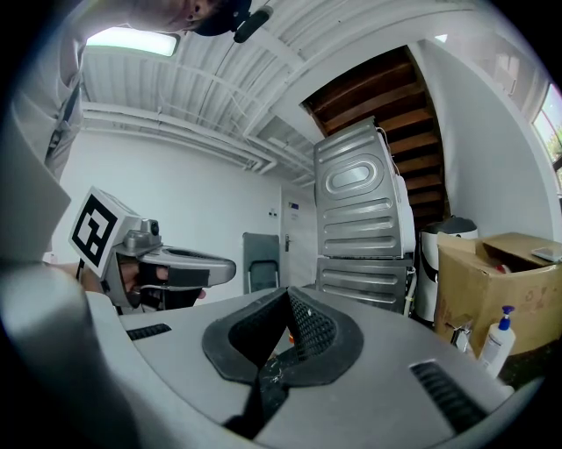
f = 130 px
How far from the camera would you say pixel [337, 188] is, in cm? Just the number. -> 74.9
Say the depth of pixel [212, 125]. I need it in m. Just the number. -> 1.548
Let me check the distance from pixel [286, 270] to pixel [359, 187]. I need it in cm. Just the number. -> 213.4
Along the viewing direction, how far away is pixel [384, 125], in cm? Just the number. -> 102.4
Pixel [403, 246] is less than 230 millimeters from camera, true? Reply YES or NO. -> NO
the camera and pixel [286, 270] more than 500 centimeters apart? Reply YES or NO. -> NO
